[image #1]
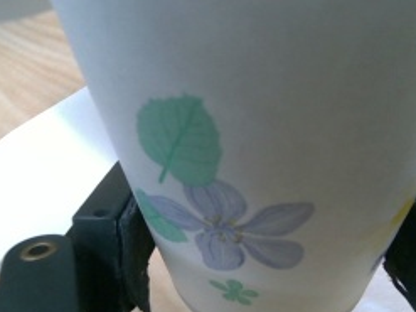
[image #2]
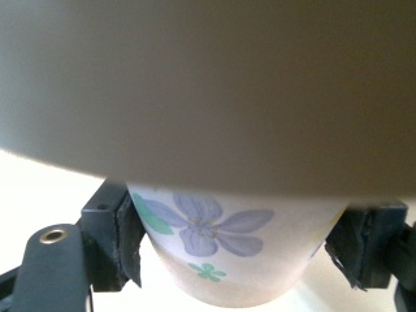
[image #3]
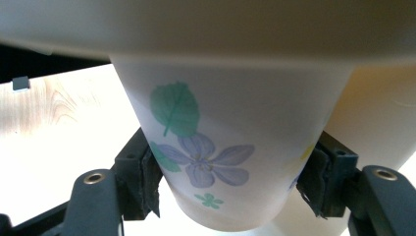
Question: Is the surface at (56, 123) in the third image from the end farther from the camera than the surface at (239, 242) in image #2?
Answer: yes

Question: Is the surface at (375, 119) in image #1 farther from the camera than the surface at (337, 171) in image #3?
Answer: no

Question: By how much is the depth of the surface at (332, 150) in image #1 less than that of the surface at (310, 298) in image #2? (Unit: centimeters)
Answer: 13.5 cm

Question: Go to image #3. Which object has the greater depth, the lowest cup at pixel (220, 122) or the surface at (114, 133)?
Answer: the surface at (114, 133)

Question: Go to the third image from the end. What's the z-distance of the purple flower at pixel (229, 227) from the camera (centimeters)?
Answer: about 5.7 cm

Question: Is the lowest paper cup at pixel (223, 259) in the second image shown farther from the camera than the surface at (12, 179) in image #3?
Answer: no

